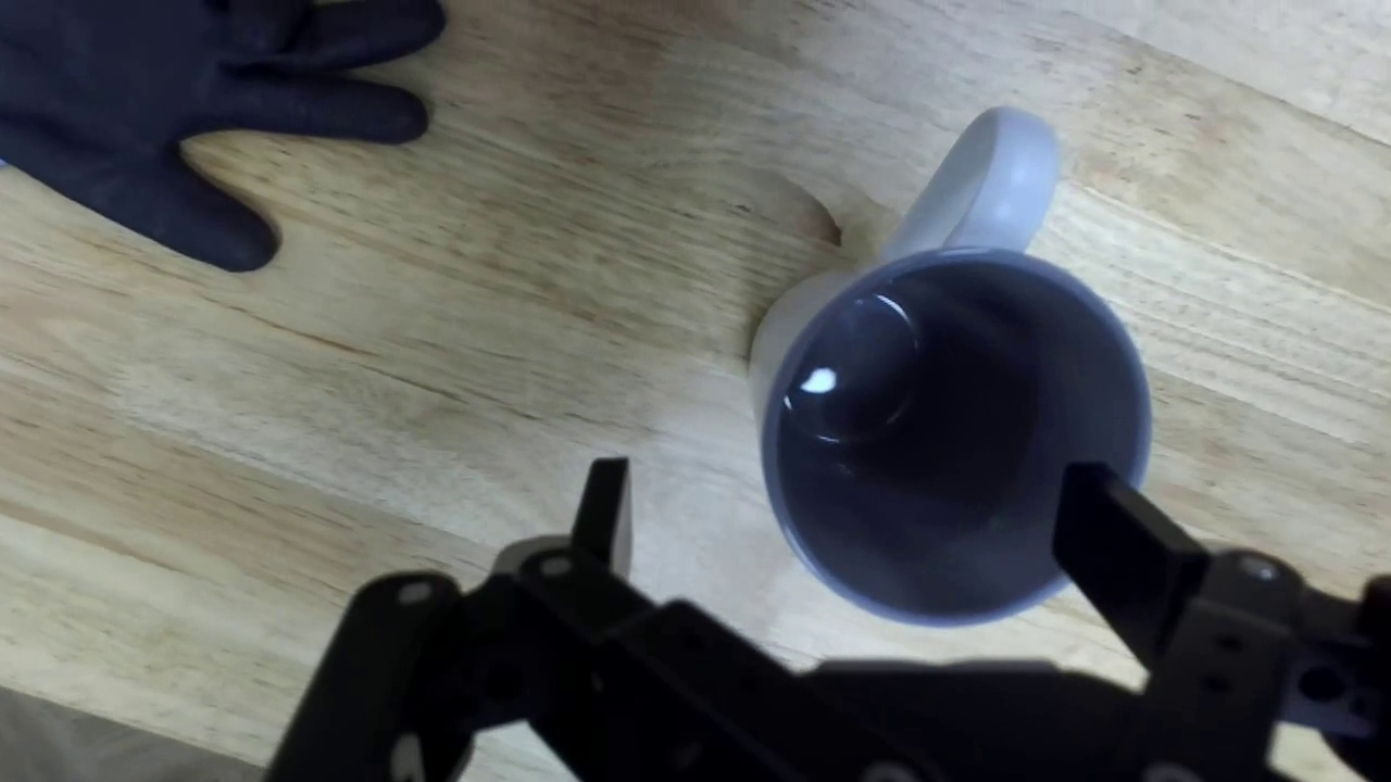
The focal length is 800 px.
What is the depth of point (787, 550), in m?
0.311
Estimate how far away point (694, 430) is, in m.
0.301
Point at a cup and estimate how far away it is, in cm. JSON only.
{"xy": [949, 370], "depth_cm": 27.1}
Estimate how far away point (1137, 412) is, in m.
0.170
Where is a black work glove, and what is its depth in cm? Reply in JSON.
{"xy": [133, 74], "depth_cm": 26.0}
